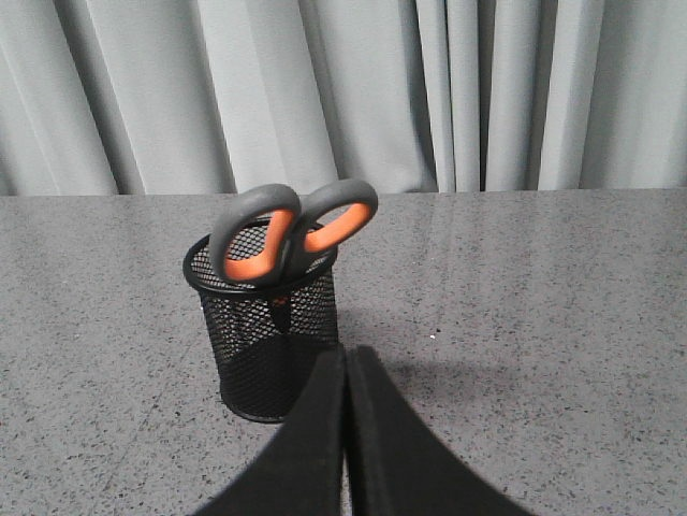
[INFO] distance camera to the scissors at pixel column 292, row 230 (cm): 23.4
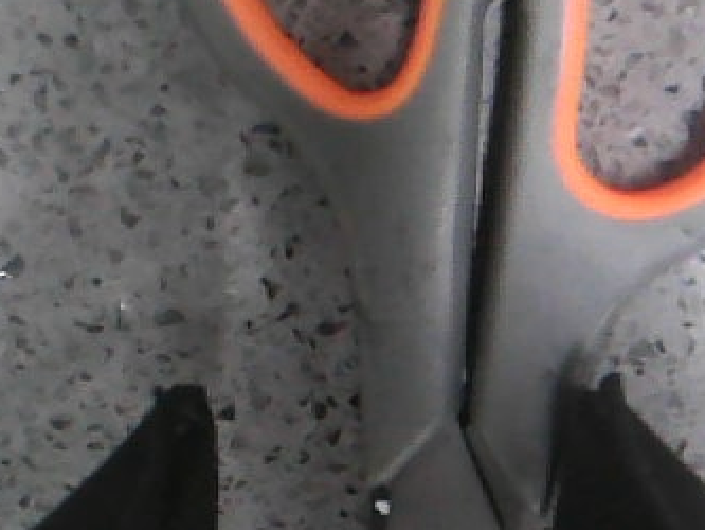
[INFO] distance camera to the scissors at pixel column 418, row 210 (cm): 12.7
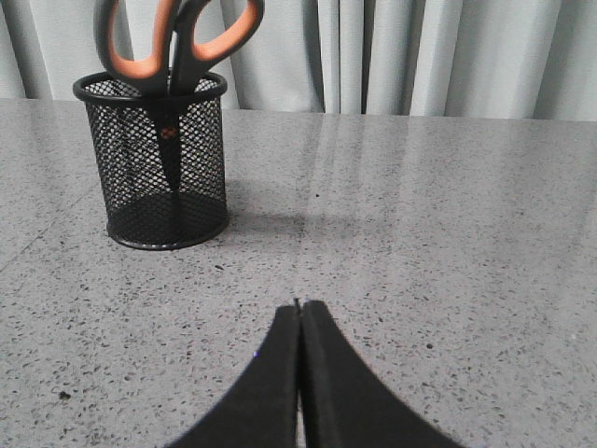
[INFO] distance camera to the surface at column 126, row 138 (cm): 25.4
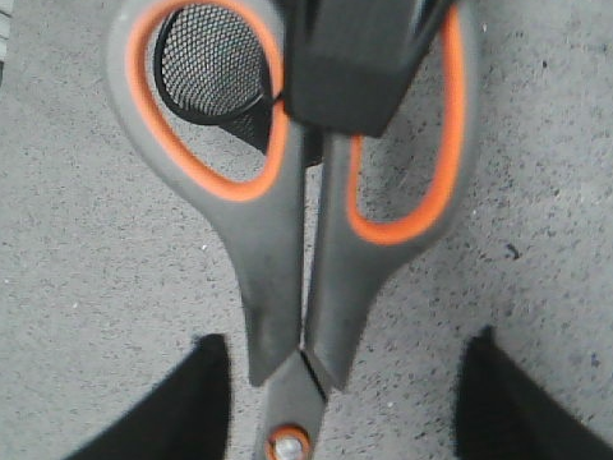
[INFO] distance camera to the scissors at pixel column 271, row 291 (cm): 13.6
